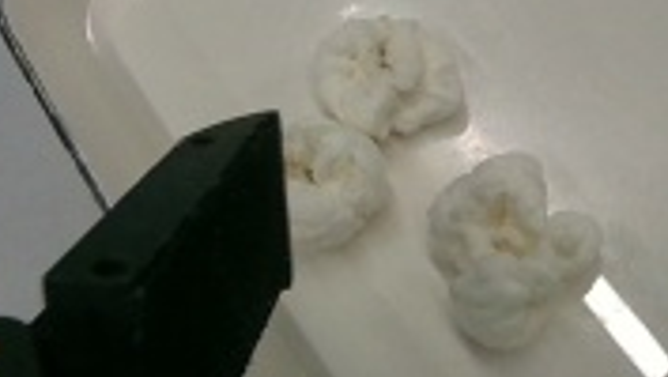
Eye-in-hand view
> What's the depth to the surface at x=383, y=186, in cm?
13.3cm
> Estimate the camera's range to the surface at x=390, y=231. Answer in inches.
5.3in
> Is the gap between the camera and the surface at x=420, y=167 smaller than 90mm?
no
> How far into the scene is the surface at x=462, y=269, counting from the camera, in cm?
12.3cm
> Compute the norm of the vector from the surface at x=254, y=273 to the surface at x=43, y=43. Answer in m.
0.090m
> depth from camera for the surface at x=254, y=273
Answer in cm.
9.0cm
